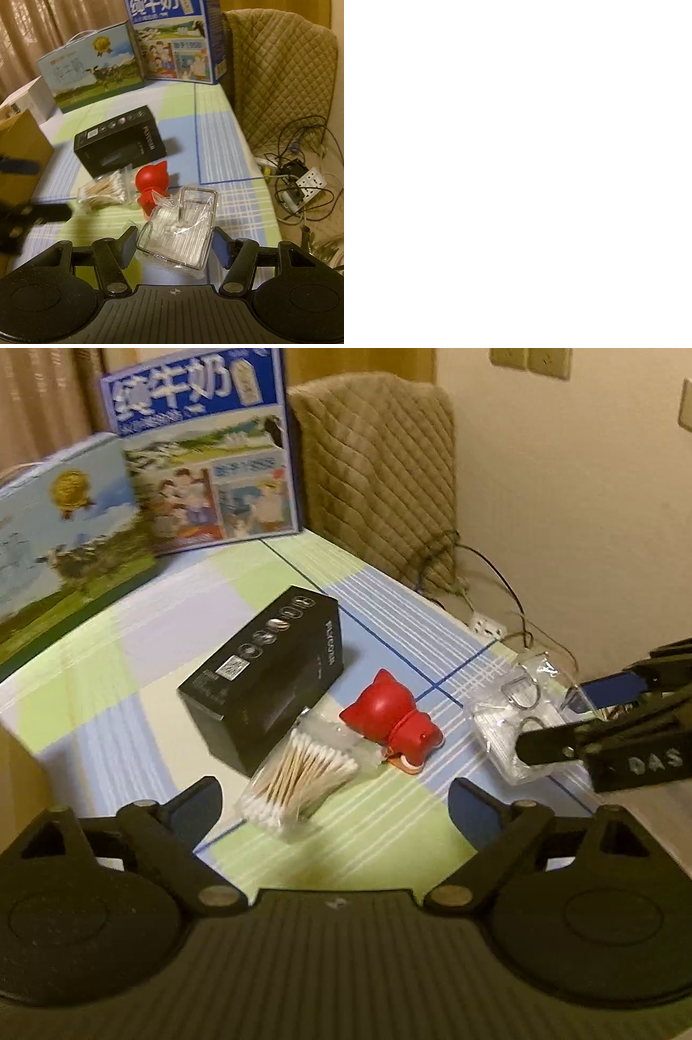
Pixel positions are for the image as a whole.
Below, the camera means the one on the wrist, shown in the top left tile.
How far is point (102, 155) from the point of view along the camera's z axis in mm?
281

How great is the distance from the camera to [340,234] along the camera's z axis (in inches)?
16.86

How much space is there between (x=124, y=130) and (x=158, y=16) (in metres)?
0.34

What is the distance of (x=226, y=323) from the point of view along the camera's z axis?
39 millimetres

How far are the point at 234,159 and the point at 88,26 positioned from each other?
55.67 inches

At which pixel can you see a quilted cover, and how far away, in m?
(281, 74), 0.496 m

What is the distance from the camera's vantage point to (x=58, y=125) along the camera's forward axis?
50.1cm

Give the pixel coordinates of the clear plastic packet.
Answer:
(181, 233)

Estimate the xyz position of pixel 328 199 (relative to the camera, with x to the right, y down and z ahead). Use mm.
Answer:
(537, 85, 514)

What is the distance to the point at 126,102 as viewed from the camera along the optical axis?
0.48 metres

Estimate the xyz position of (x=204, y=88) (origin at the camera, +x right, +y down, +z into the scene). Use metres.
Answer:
(0.080, -0.207, 0.456)

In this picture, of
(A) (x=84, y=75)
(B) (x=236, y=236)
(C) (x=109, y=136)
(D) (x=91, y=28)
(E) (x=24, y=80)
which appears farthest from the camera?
(E) (x=24, y=80)

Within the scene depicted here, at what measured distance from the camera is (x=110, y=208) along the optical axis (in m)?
0.28

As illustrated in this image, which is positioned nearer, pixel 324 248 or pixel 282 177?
pixel 324 248

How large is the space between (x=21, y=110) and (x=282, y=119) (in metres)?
0.88

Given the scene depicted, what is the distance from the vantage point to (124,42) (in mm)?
411

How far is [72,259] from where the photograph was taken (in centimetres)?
7.5

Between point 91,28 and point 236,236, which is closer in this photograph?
point 236,236

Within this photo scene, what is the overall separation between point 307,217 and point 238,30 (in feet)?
1.92
